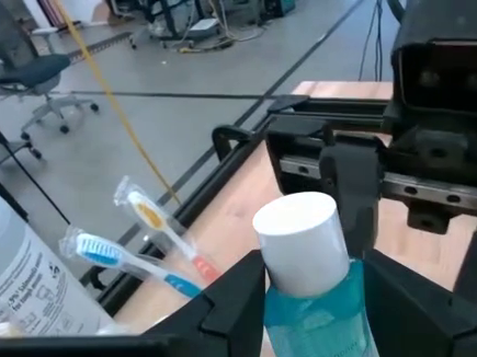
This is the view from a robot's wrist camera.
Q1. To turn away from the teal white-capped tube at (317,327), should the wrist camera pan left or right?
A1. Left

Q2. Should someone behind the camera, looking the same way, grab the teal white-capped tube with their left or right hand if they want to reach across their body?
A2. Left

